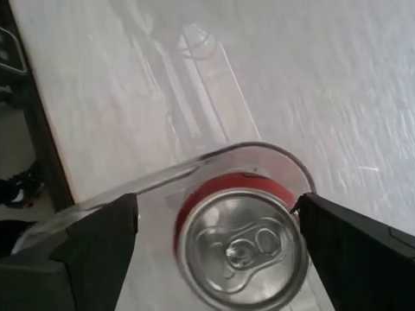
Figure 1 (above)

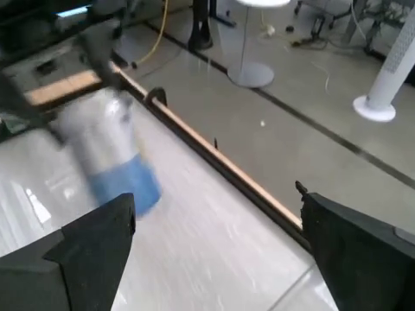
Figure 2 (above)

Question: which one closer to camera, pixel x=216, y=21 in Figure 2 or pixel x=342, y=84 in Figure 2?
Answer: Pixel x=342, y=84 in Figure 2

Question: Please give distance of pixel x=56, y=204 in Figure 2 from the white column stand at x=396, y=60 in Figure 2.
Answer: ~220.6 centimeters

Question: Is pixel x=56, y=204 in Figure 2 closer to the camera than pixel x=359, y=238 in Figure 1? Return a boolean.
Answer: False

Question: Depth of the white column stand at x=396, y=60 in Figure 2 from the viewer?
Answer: ~192.0 centimeters

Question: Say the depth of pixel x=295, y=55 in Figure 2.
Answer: ~283.9 centimeters

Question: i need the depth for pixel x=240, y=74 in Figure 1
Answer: ~25.7 centimeters

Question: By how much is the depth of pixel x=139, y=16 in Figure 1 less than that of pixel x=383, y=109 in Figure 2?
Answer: 190.3 centimeters

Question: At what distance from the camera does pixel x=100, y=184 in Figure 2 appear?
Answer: ~25.3 centimeters

